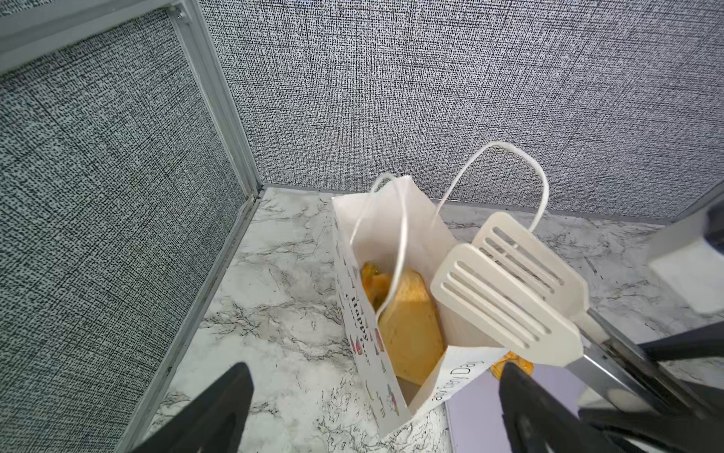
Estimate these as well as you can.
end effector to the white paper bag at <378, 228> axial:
10.5 in.
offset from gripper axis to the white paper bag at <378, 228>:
0.5 in to the right / 2.8 in down.
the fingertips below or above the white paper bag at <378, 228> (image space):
Below.
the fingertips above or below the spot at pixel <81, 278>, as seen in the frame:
Below.
